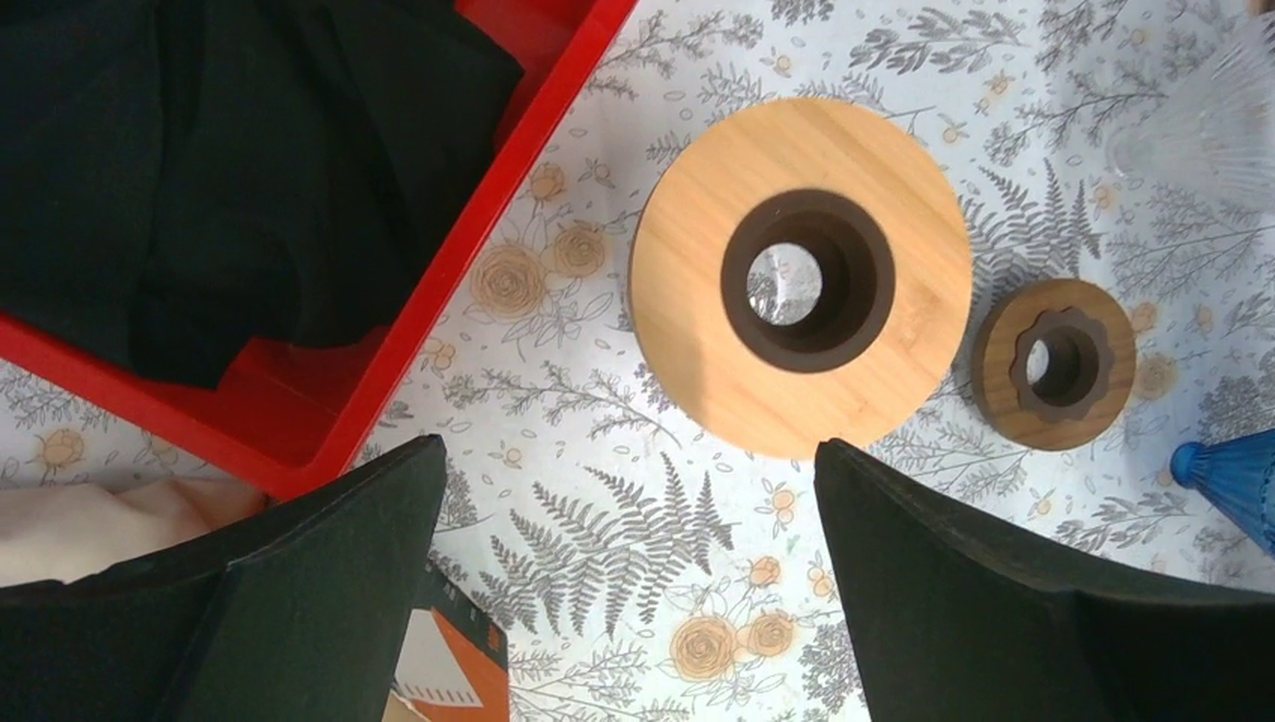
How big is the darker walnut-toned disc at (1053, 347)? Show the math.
Real size ≈ 9.7 cm
Opposite edges: (1053, 280), (1053, 450)
Size in pixels = 450 − 280 = 170 px
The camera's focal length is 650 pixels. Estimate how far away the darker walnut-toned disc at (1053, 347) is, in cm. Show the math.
Depth = focal length × real size / size in pixels = 650 × 9.7 / 170 = 37.1 cm
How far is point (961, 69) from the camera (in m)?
0.368
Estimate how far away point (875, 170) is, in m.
0.214
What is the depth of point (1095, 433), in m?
0.372
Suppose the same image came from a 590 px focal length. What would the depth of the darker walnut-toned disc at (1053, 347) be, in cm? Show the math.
Depth = focal length × real size / size in pixels = 590 × 9.7 / 170 = 33.7 cm
